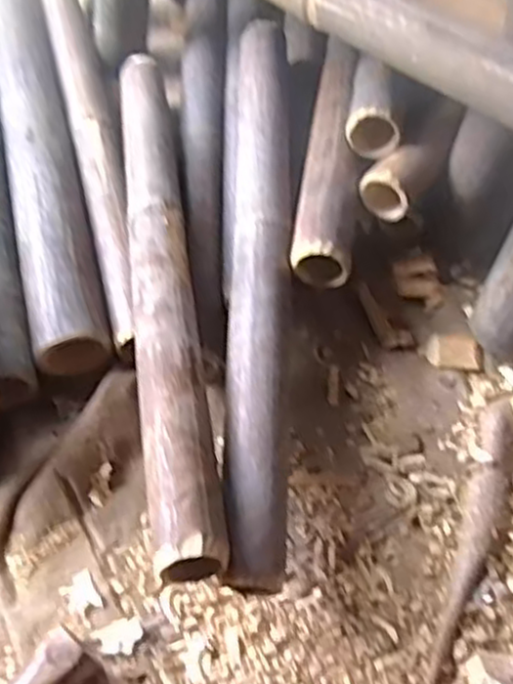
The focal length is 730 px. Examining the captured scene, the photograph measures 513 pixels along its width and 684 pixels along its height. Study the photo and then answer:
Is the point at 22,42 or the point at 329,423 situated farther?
the point at 22,42

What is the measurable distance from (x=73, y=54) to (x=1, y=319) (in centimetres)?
44.4

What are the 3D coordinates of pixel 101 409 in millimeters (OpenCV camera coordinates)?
(-152, 65, 712)

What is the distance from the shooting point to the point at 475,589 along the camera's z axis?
65.0 centimetres

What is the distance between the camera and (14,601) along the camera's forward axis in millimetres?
654

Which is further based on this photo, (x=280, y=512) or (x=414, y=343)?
(x=414, y=343)

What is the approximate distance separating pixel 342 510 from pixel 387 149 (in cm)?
36.8

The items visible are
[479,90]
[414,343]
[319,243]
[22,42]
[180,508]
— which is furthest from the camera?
[22,42]

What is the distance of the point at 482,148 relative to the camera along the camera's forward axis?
0.726 meters

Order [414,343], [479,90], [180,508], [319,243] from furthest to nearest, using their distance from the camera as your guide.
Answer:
1. [414,343]
2. [319,243]
3. [479,90]
4. [180,508]

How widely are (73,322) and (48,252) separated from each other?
3.86 inches

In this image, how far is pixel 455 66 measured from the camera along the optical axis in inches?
24.42

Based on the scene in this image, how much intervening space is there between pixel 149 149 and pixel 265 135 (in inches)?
5.38

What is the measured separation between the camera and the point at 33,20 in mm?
962

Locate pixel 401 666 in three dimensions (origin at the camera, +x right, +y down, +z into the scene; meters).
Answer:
(0.116, 0.262, 0.625)

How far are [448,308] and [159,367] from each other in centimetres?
33.1

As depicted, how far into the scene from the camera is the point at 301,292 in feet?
2.617

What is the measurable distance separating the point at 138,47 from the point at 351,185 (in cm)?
42.3

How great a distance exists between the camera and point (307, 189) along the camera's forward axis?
2.476 ft

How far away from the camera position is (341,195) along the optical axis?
73.6 centimetres

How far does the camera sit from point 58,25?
3.203 ft

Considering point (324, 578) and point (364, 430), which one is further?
point (364, 430)

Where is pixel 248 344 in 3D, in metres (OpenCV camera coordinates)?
(-0.008, 0.001, 0.663)
